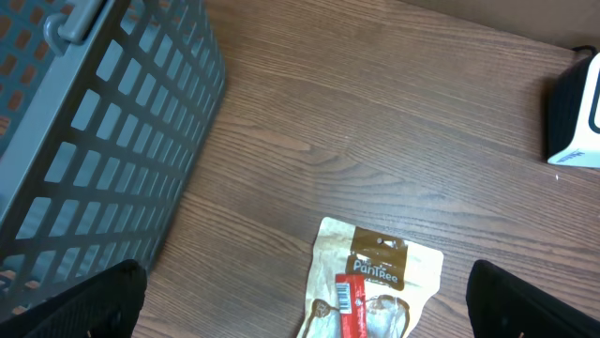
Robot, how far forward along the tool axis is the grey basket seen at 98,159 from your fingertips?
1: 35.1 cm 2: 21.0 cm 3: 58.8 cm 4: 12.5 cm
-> 4
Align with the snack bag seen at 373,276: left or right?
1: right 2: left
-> 1
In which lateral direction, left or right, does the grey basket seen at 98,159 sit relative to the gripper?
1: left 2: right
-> 1
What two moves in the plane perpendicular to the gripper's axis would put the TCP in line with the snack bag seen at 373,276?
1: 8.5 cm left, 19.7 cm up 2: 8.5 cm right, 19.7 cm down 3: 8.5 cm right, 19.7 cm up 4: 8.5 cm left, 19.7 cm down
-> 2
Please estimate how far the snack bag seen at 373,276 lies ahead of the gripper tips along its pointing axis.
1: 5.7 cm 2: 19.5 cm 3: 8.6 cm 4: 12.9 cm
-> 2
